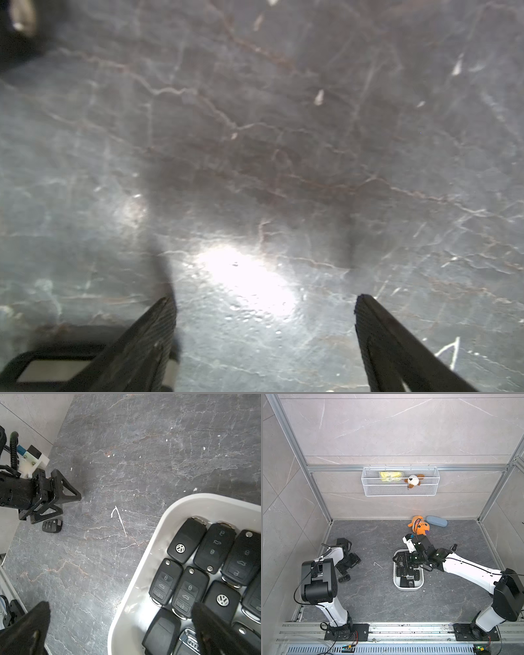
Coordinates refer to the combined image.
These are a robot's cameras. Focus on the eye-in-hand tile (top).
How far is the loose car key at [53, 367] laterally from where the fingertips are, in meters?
It's 0.087 m left.

